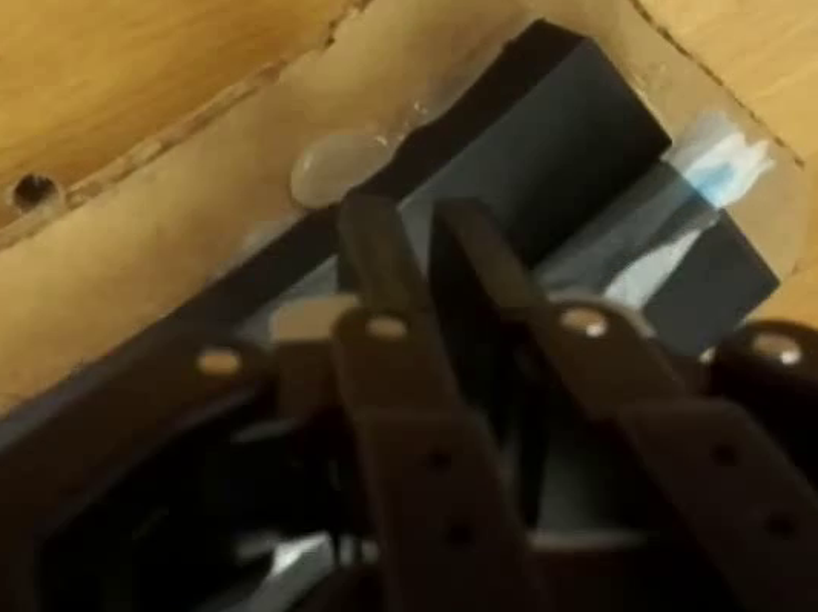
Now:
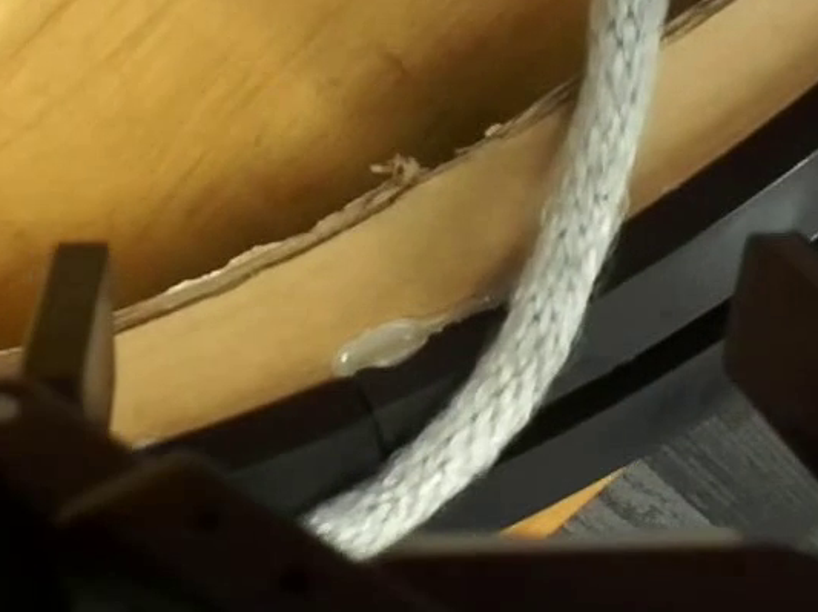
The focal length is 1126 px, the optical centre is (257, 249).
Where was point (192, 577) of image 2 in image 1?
on the gripper
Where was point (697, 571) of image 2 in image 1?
on the gripper
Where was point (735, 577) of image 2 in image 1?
on the gripper
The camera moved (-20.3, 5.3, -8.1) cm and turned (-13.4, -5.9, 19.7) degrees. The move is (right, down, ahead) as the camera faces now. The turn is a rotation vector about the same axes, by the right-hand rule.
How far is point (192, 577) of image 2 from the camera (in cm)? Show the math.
In image 1: it moves with the camera, so can't triangulate
Depth by eye ≈ 8.1 cm
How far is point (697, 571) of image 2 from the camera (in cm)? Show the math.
In image 1: it moves with the camera, so can't triangulate
Depth by eye ≈ 9.2 cm
